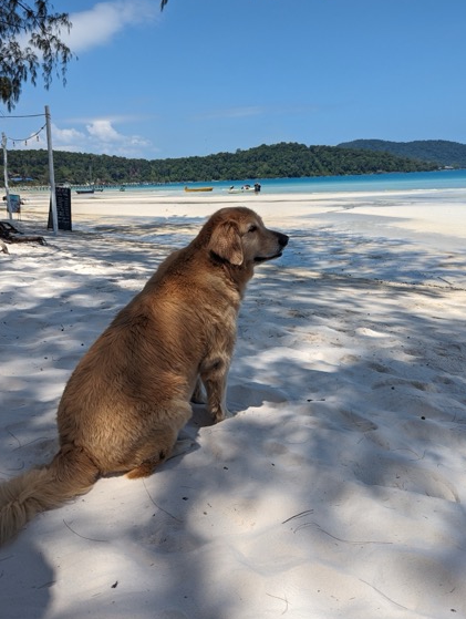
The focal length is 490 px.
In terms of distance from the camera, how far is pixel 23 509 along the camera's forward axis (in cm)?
202

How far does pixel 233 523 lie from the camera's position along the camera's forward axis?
6.83ft

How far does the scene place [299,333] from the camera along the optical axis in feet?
16.5

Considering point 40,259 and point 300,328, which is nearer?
point 300,328

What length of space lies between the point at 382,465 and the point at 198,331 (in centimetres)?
121

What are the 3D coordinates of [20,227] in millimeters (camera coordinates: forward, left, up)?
(16852, 7364, 2842)

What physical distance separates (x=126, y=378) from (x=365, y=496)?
1.25 m

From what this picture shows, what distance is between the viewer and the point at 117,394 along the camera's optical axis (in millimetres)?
2319

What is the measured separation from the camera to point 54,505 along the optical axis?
83.7 inches

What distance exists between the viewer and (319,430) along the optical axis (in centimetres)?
289

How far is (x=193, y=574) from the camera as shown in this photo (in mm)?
1773

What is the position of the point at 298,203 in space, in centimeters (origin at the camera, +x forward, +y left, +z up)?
(3606, -483, 788)

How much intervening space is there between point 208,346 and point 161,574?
1.30m

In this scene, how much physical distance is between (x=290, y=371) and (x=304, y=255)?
28.2 ft

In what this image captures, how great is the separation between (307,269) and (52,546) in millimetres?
8750

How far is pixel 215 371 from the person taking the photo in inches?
114

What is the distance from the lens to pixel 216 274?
3.08 meters

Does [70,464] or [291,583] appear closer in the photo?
[291,583]

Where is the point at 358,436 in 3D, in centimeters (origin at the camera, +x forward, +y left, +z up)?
(286, -73, -74)

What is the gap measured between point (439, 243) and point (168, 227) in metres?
10.4

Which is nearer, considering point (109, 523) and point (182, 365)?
point (109, 523)

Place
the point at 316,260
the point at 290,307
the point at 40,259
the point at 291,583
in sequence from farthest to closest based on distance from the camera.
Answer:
the point at 316,260, the point at 40,259, the point at 290,307, the point at 291,583

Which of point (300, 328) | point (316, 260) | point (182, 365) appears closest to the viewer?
point (182, 365)
